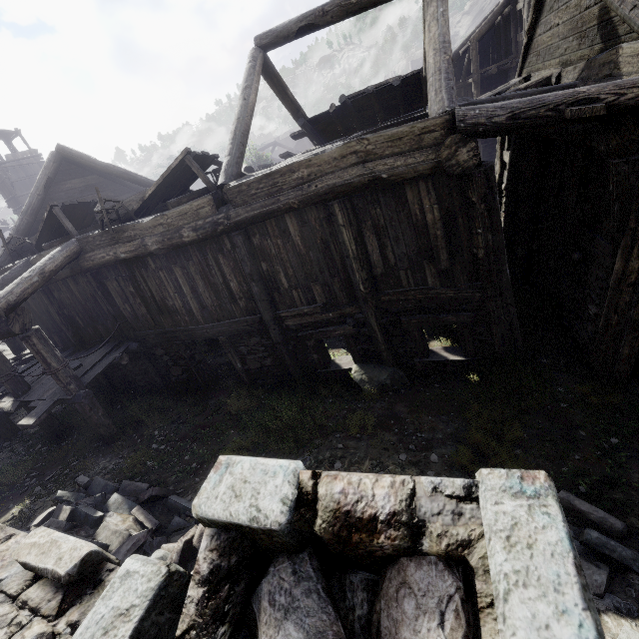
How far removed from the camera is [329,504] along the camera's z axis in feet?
4.12

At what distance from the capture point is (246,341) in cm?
845

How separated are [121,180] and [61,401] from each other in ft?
36.8

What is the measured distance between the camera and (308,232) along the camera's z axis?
6.48m

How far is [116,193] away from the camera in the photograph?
48.3 feet

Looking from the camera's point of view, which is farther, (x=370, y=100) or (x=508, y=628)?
(x=370, y=100)

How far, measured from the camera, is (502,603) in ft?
2.65

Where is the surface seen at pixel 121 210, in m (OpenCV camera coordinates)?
(-5.41, -2.99, 8.73)

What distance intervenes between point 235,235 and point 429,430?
5.60 metres

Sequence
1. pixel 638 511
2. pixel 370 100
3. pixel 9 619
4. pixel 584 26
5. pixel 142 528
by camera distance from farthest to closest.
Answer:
pixel 370 100, pixel 584 26, pixel 142 528, pixel 638 511, pixel 9 619

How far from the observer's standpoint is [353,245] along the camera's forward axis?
625 cm

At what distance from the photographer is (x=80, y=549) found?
2367 millimetres

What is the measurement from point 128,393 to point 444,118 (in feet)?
39.2

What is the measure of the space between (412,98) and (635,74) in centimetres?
803

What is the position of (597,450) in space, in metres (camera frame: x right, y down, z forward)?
(4.38, 2.07, 5.03)

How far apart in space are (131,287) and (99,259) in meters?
0.99

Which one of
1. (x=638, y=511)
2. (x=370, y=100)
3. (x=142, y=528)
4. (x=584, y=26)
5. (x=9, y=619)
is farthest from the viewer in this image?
(x=370, y=100)

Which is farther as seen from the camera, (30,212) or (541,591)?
(30,212)

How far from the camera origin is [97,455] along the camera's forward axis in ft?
27.3

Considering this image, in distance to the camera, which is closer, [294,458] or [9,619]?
[9,619]

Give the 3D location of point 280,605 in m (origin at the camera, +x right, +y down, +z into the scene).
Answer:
(-0.15, 1.06, 1.18)

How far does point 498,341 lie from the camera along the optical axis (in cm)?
649

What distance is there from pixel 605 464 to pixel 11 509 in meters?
11.9
